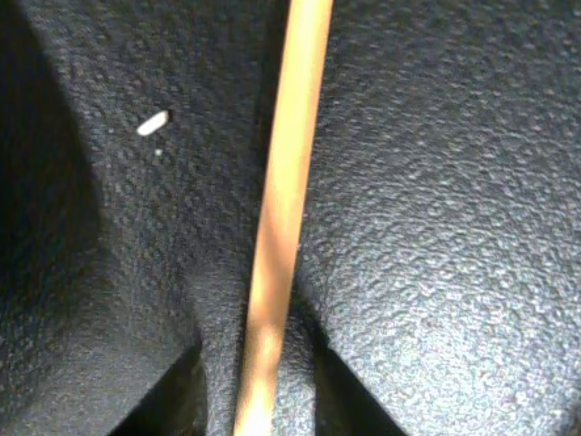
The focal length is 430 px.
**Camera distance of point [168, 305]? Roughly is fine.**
Approx. 4 inches

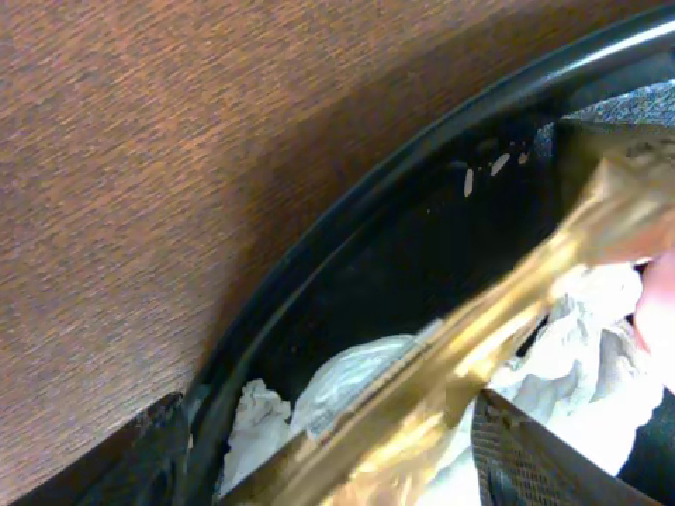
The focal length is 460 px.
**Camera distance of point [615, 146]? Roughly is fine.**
Approx. 4 inches

